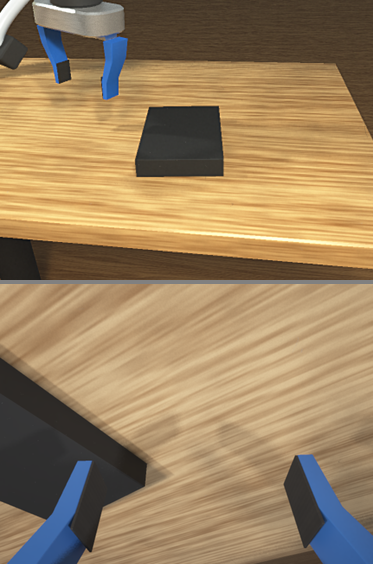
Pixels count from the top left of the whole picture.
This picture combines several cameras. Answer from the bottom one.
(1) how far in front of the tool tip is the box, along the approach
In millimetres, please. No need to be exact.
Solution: 43 mm
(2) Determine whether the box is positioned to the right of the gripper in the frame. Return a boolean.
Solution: false
